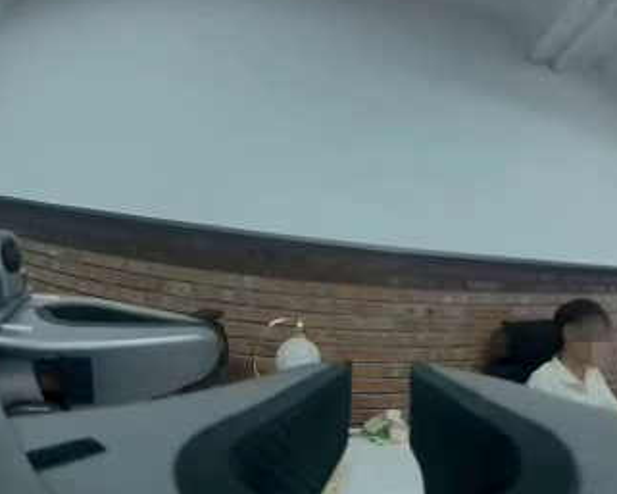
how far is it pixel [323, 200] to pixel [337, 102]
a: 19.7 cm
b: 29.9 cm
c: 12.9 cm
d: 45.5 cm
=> d
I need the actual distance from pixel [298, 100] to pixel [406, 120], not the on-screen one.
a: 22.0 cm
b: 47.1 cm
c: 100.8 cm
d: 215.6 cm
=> b
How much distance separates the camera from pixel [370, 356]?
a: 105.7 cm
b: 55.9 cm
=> a
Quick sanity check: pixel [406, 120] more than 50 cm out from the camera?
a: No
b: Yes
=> b
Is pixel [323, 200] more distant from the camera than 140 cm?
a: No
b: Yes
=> a
